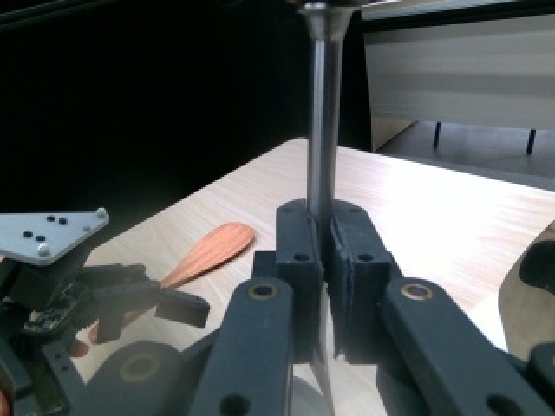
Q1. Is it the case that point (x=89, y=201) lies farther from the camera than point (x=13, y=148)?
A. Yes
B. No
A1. A.

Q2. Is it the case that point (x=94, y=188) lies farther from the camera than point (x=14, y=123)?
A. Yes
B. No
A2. A.

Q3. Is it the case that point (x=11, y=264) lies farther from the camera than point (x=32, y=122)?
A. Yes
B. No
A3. B.

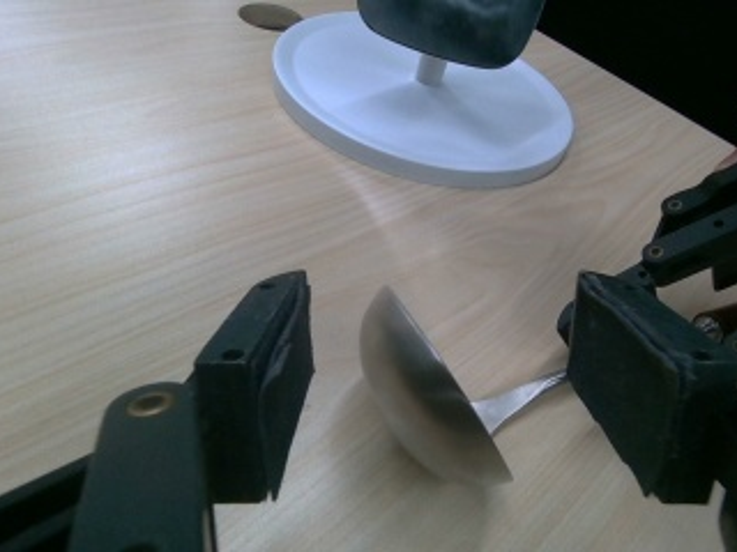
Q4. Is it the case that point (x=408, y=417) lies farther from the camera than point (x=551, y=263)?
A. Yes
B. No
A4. B.

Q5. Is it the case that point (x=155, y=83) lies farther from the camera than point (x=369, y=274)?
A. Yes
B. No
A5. A.

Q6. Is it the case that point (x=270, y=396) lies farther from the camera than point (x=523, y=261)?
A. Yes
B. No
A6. B.

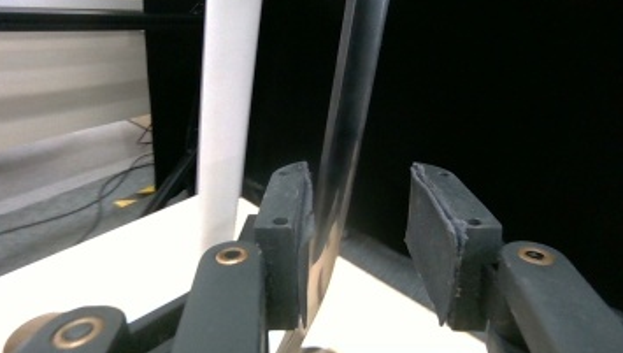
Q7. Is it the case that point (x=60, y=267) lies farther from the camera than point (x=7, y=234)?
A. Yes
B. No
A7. B.

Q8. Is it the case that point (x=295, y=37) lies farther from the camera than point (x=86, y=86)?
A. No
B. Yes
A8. A.

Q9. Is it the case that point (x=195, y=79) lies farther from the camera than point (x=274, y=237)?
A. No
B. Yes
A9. B.

